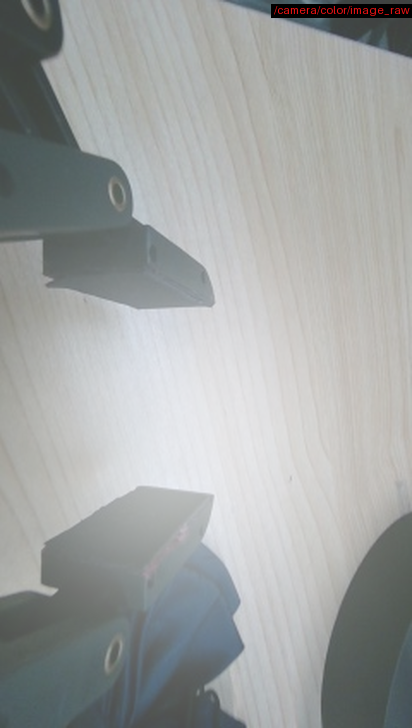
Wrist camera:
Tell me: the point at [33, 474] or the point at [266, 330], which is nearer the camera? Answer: point at [33, 474]
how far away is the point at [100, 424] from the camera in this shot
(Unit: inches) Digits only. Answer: 4.5
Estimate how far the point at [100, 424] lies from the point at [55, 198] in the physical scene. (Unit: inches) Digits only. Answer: 3.0
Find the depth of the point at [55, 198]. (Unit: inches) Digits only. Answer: 2.0
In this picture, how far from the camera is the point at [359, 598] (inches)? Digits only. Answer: 7.0
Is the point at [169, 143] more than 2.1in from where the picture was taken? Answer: Yes.
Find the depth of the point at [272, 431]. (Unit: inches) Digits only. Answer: 6.0
